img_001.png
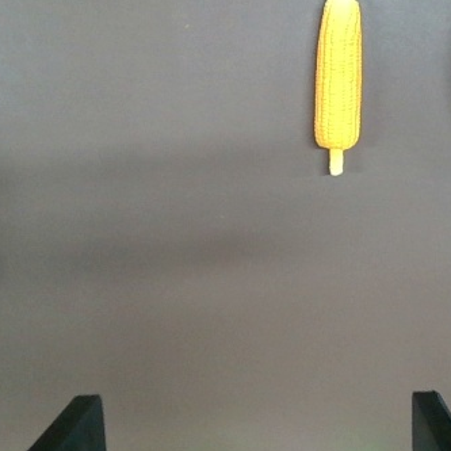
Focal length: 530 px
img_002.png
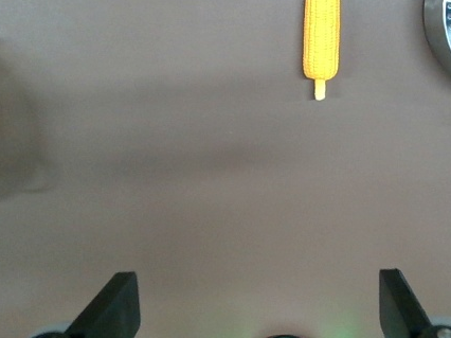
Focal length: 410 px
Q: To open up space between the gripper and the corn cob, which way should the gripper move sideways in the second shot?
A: left
